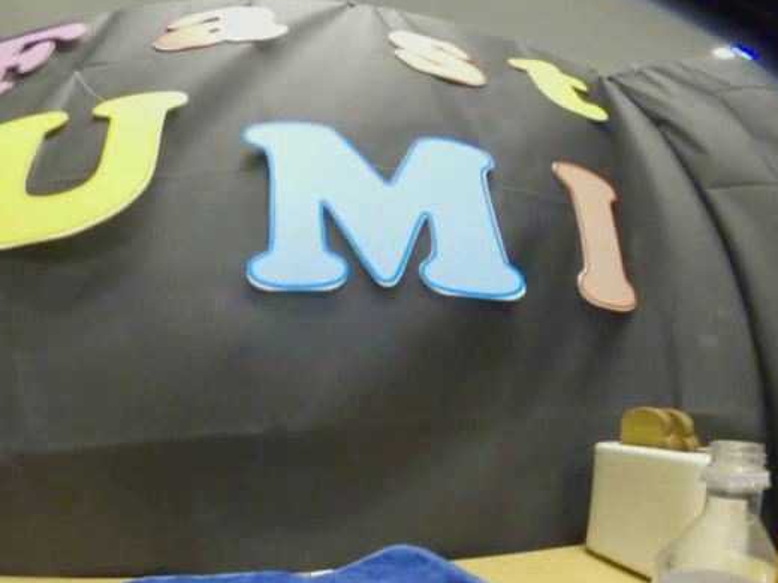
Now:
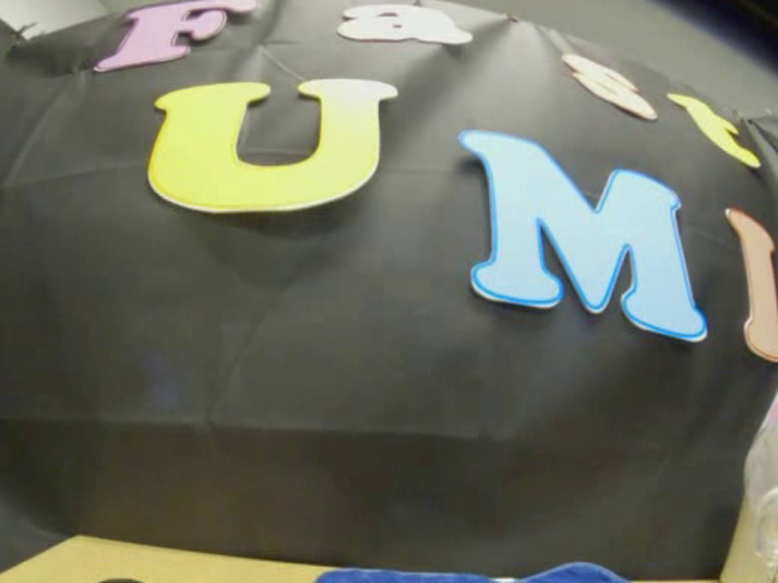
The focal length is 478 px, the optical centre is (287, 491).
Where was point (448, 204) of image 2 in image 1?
[232, 202]
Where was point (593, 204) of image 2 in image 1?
[387, 177]
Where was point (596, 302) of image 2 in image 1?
[388, 275]
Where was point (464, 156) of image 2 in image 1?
[249, 151]
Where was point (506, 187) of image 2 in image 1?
[288, 175]
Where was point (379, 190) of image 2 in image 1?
[162, 200]
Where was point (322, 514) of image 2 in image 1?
[130, 528]
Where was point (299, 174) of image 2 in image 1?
[79, 197]
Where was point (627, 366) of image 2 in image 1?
[434, 336]
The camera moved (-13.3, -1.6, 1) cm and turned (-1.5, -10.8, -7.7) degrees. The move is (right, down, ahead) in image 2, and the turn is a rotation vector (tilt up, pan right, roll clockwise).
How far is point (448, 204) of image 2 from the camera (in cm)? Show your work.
In image 1: (232, 202)
Lens distortion: too large to triangulate
Estimated depth: about 48.7 cm
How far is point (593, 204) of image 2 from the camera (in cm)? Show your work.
In image 1: (387, 177)
Lens distortion: too large to triangulate
Estimated depth: about 45.1 cm
